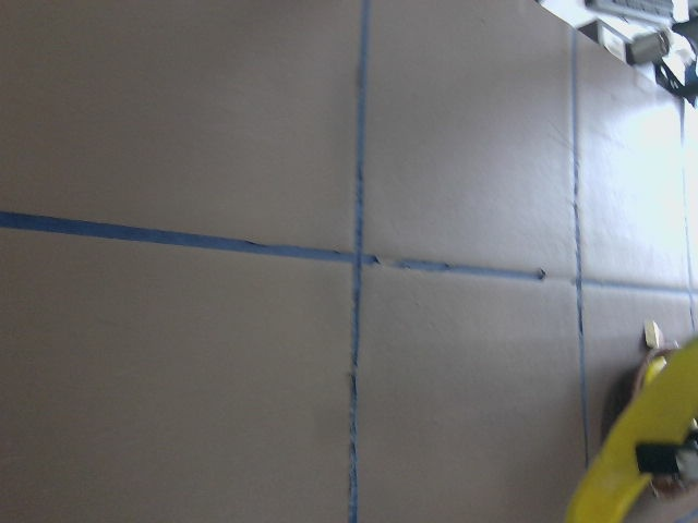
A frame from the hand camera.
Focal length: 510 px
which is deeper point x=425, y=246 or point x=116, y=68 Point x=425, y=246 is farther.
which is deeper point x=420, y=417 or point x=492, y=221 Point x=492, y=221 is farther.
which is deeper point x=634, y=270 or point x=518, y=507 Point x=634, y=270 is farther.
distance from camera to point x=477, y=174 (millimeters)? Close to 625 mm.
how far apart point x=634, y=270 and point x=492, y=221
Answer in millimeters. Close to 369 mm.
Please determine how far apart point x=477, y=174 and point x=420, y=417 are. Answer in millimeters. approx 303 mm
